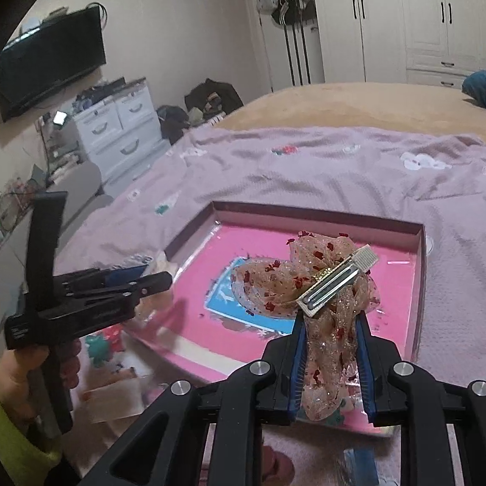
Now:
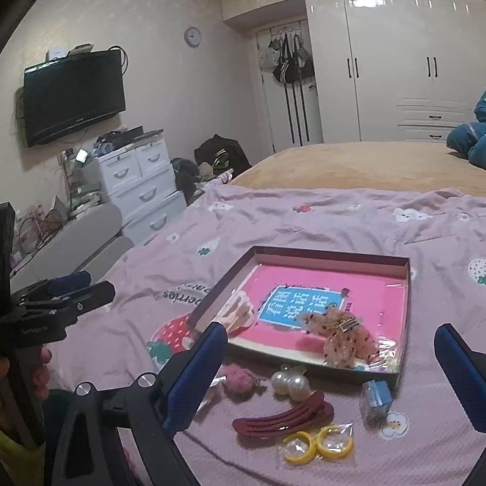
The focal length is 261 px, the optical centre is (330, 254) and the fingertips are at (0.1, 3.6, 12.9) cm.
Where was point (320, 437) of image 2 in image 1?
out of view
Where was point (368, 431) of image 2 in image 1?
out of view
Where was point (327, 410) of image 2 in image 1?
[281, 473]
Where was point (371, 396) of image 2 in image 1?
[347, 471]
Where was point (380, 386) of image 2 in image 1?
[360, 456]
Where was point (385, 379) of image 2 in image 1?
[370, 445]
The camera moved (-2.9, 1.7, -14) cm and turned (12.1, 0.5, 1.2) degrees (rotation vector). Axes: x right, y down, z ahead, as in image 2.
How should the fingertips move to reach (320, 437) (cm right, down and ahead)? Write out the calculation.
Same point in image 1: out of view, so can't triangulate
Depth: about 21.5 cm
Right of the camera: about -1.1 cm
Down from the camera: about 18.5 cm
Offset = (right, down, depth) - fingertips = (-1.1, 18.5, 21.5) - (0.1, 3.6, 12.9) = (-1.2, 14.9, 8.6) cm
Between the fingers? no
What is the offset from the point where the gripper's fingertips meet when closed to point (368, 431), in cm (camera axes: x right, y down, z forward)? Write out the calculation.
Same point in image 1: out of view, so can't triangulate
Depth: about 22.5 cm
Right of the camera: about 4.0 cm
Down from the camera: about 18.6 cm
Offset = (right, down, depth) - fingertips = (4.0, 18.6, 22.5) - (0.1, 3.6, 12.9) = (3.9, 15.0, 9.6) cm
Between the fingers? no
